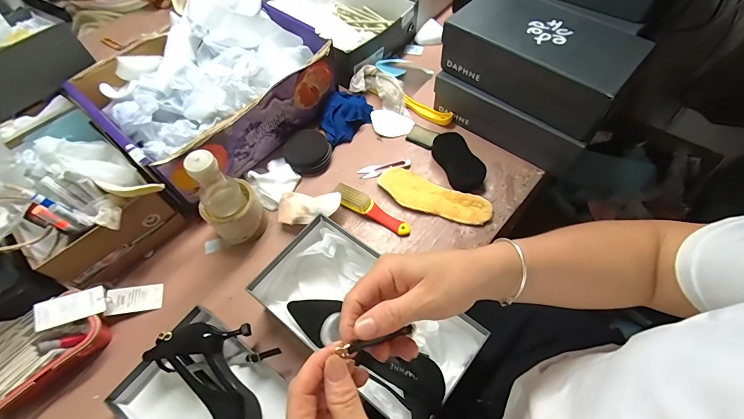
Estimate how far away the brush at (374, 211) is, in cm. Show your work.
Edges: (334, 190), (411, 229)
Real span across the line of sight ≈ 15.5 cm
Apparent span = √((411 − 334)² + (229 − 190)²) = 86 px
Focal length ≈ 350 px
Distance = focal length × real span / apparent span = 350 × 15.5 / 86 = 63.1 cm
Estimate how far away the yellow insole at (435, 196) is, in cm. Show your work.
Edges: (378, 177), (491, 219)
Real span across the line of sight ≈ 22.0 cm
Apparent span = √((491 − 378)² + (219 − 177)²) = 121 px
Distance = focal length × real span / apparent span = 350 × 22.0 / 121 = 63.6 cm
